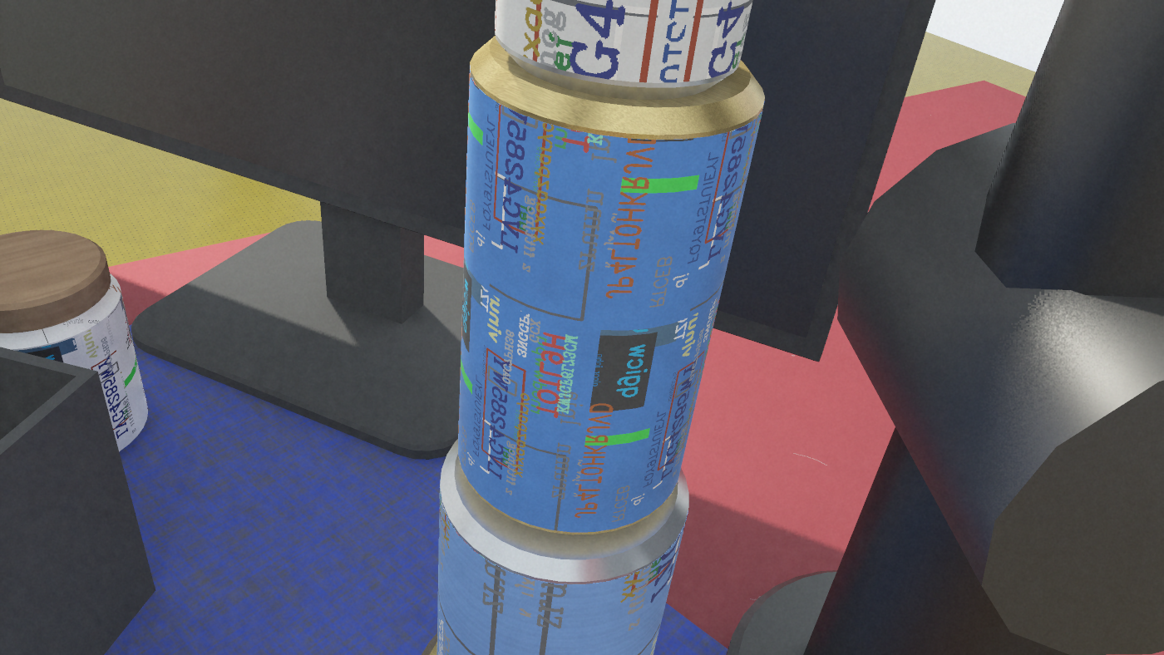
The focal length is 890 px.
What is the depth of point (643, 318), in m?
0.199
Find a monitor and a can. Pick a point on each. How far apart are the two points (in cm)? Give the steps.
Monitor: pixel (400, 167), depth ≈ 47.2 cm
Can: pixel (591, 288), depth ≈ 19.3 cm
Gap in the image plane ≈ 12.4 cm
Depth gap = 47.2 - 19.3 = 27.9 cm
Straight-line distance = √(gap in the image plane² + depth gap²) = √(12.4² + 27.9²) = 30.5 cm
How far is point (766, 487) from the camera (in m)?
0.476
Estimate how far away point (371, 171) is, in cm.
48.1
